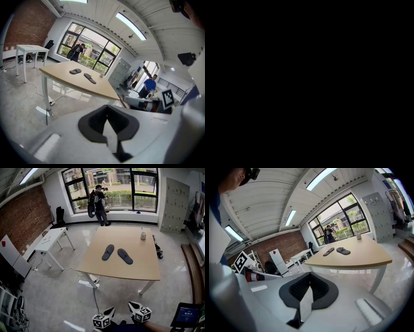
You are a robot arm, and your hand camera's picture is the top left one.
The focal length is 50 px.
How much more distant than the slippers at (87,76) is point (89,55)? Answer in cm.
200

At what distance from the camera does point (111,77) appear? Answer in cm.
270

Which object, point (64,82) or point (72,108), has more distance to the camera?
point (72,108)

What's the range from the camera to point (112,41)? Answer in cm.
238

Judging from the image, how far is the slippers at (87,76) from point (89,55)? Answer in cm.
256

Depth to point (128,78), please. Answer in cm.
319

